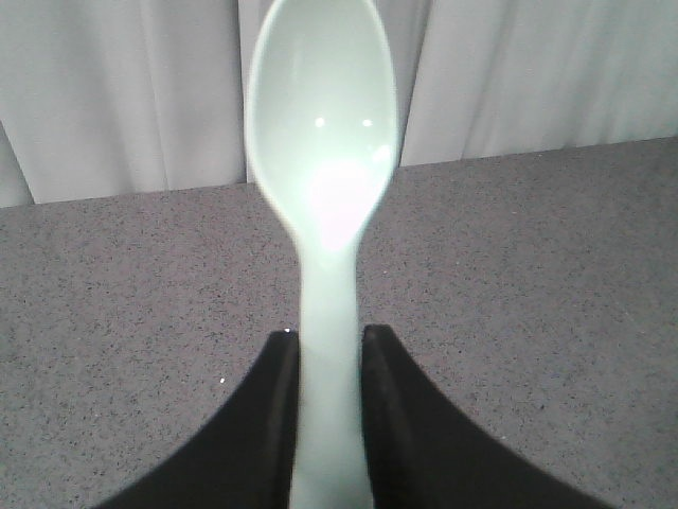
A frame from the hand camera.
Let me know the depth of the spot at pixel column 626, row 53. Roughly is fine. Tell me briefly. Looks like 751mm.
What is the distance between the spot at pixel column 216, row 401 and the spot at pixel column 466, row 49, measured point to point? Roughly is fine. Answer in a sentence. It's about 503mm.
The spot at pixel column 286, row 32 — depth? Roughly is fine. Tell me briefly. Looks like 149mm.
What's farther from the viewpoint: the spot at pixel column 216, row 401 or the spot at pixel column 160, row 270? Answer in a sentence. The spot at pixel column 160, row 270 is further away.
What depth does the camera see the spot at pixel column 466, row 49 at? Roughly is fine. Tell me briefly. Roughly 655mm.
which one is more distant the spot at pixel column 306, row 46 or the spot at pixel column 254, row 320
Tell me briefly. The spot at pixel column 254, row 320, I'd say.
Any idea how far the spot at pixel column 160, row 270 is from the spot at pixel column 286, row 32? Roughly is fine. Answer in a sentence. My estimate is 495mm.
